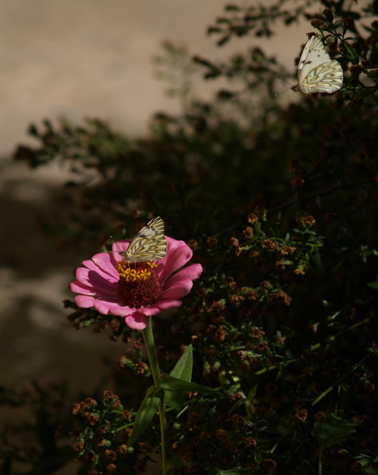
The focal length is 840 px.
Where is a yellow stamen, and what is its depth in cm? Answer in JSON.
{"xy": [133, 272], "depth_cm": 45.8}
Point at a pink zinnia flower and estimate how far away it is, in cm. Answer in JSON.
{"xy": [135, 283], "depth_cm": 45.1}
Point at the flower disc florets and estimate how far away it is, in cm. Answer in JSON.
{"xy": [137, 284], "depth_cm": 45.1}
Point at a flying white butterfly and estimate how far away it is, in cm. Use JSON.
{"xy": [318, 69], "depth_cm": 46.9}
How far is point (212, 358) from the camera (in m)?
0.489
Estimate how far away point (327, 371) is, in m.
0.485
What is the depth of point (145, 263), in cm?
46.9
